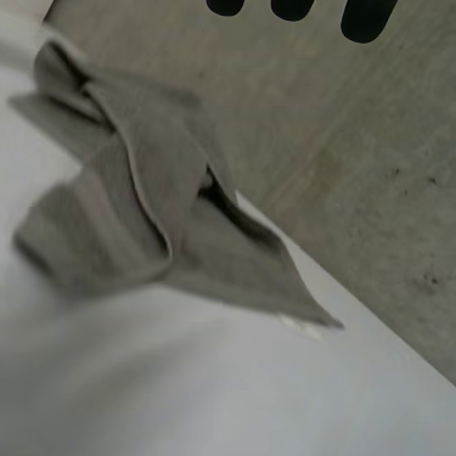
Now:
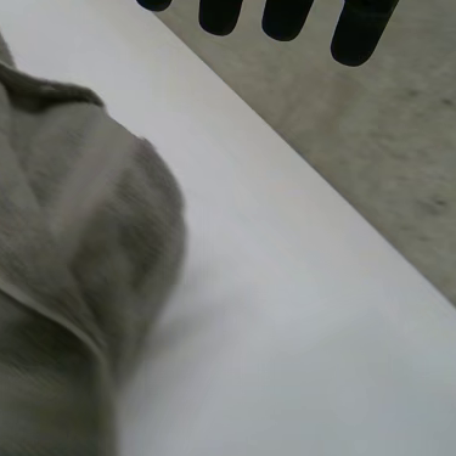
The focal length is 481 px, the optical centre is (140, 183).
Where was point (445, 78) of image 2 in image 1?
[427, 157]
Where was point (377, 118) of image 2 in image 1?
[363, 196]
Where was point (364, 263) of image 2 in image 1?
[374, 347]
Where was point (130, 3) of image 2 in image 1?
hidden
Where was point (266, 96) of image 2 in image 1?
[247, 175]
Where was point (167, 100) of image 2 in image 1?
hidden
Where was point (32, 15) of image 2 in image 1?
[16, 84]
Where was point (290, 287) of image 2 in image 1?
[323, 379]
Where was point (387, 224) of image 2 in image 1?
[381, 305]
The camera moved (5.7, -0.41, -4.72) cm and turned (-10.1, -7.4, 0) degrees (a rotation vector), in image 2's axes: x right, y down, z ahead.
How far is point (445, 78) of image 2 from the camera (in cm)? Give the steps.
Same point in image 1: (427, 157)
Lens distortion: small
Without the rotation = (427, 157) rotated by (10.1, 7.4, 0) degrees = (529, 63)
Shift in x = 529 - 445 = 84 px
Pixels from centre = 529 - 140 = 389 px
Depth = (focal length * move right - pixels from centre * move ahead) / shift = (481 * 5.7 - 389 * (-4.72)) / 84 = (2741.7 - (-1836.08)) / 84 = 4577.78 / 84 = 54.5 cm
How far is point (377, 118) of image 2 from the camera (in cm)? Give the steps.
Same point in image 1: (363, 196)
Lens distortion: small
Without the rotation = (363, 196) rotated by (10.1, 7.4, 0) degrees = (447, 108)
Shift in x = 447 - 377 = 70 px
Pixels from centre = 447 - 140 = 307 px
Depth = (focal length * move right - pixels from centre * move ahead) / shift = (481 * 5.7 - 307 * (-4.72)) / 70 = (2741.7 - (-1449.04)) / 70 = 4190.74 / 70 = 59.9 cm
